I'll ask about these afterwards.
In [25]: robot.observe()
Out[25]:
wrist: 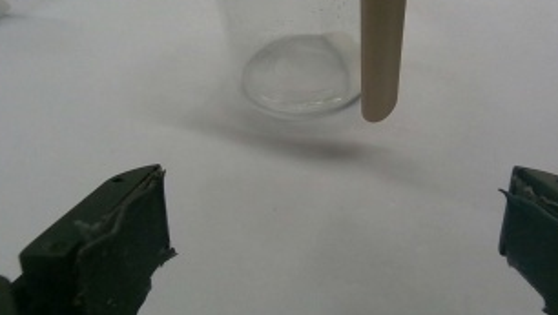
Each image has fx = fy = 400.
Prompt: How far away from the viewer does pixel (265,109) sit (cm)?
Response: Approximately 21.8 centimeters.

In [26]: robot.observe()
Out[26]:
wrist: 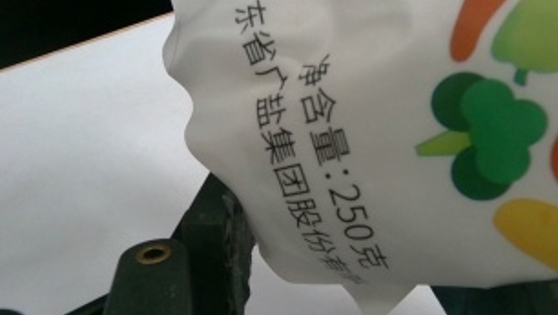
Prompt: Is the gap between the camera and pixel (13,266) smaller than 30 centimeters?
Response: Yes

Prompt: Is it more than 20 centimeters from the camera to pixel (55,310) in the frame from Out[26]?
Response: No

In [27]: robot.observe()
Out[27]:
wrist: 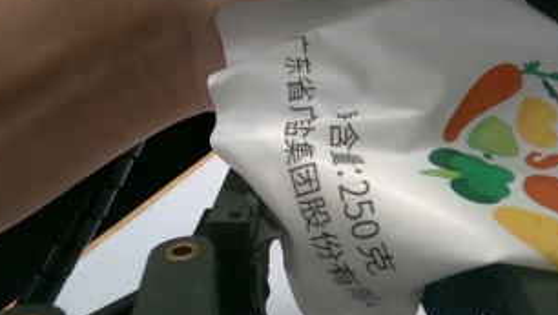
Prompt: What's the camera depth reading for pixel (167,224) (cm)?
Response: Depth: 39.0 centimeters.

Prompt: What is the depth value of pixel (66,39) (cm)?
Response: Roughly 11.3 centimeters from the viewpoint.

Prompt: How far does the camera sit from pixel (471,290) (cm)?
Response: That's 7.5 centimeters.

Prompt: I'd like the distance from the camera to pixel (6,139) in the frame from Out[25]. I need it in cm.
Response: I'd say 22.5 centimeters.

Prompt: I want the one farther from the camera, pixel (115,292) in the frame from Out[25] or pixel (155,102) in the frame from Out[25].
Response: Pixel (155,102) in the frame from Out[25], it's more distant.

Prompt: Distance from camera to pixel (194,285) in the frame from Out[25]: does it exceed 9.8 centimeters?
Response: Yes

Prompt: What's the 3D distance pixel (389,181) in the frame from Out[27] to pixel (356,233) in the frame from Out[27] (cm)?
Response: Best guess: 1.1 centimeters.

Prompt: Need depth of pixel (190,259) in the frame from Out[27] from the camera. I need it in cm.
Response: Maybe 7.0 centimeters.

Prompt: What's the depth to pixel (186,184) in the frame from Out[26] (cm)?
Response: It's about 21.6 centimeters away.

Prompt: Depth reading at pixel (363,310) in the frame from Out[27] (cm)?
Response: About 8.1 centimeters.

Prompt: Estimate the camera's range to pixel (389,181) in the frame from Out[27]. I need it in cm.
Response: Its depth is about 6.8 centimeters.

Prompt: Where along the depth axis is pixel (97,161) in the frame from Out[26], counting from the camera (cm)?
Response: Depth: 23.4 centimeters.

